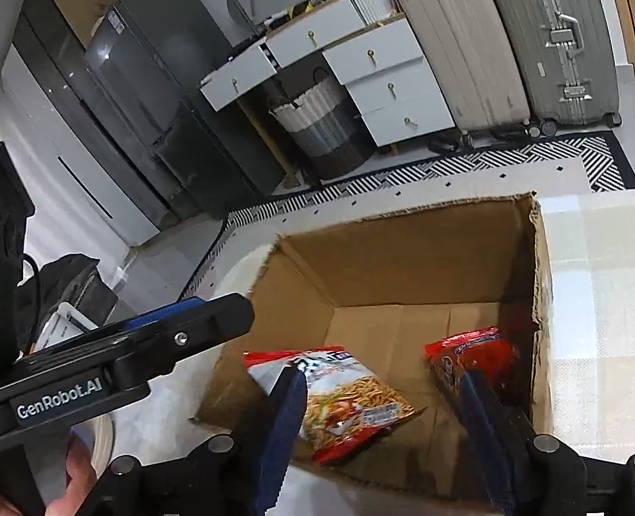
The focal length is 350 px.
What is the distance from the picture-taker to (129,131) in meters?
2.15

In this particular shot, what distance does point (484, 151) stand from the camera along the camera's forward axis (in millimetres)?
1339

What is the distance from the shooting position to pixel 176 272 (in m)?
2.29

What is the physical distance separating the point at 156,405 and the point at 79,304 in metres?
1.44

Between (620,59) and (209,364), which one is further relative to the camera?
(620,59)

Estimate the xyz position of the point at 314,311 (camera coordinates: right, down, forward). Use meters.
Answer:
(-0.003, 0.049, 0.325)

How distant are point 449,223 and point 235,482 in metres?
0.20

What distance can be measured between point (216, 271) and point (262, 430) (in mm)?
1913

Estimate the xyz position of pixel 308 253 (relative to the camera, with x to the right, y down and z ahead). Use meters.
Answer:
(-0.008, -0.004, 0.304)

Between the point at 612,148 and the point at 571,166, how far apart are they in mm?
217

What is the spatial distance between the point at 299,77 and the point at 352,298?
158.0 cm

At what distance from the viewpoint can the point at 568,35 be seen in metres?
0.82

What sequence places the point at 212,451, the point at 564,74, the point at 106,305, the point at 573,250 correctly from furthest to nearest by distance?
1. the point at 106,305
2. the point at 564,74
3. the point at 573,250
4. the point at 212,451

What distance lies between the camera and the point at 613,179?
0.84m

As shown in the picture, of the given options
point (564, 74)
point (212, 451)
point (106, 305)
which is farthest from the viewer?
point (106, 305)

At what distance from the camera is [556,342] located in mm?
207

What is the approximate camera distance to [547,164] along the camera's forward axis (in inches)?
42.82

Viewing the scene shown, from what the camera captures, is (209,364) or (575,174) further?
(575,174)

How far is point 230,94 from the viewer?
5.453 feet

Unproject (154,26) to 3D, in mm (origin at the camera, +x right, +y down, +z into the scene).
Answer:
(-989, -1312, 1541)

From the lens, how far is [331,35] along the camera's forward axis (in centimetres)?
124.4

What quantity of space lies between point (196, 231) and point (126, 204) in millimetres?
995

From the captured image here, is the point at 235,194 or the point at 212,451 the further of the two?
the point at 235,194
